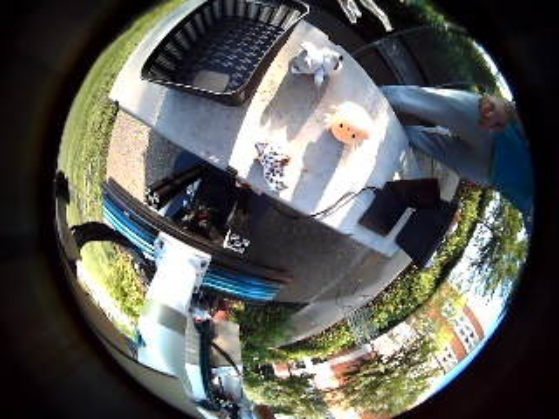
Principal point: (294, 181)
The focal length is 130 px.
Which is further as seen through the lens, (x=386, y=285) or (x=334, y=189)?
(x=386, y=285)

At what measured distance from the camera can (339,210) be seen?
53.0cm

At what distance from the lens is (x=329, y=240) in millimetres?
1271

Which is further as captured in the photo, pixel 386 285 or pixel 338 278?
pixel 386 285

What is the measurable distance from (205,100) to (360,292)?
340.9 centimetres

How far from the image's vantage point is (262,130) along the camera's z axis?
0.348 m

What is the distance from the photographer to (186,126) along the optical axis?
286 mm

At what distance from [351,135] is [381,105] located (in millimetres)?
283

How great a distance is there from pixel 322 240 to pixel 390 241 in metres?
0.639

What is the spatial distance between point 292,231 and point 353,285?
5.958 ft

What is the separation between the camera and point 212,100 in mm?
278

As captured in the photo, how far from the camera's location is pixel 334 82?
0.336 meters

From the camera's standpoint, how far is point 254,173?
1.293 ft

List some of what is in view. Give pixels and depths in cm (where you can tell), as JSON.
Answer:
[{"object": "table", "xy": [301, 154], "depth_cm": 40.2}, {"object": "black basket", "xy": [219, 49]}]

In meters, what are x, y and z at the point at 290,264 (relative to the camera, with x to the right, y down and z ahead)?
(-0.006, 0.742, 1.265)

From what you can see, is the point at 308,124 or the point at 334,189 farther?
the point at 334,189

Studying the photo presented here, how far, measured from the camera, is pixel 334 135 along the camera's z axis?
363 millimetres

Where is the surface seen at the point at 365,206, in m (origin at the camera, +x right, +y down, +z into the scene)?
(0.348, 0.065, 0.561)
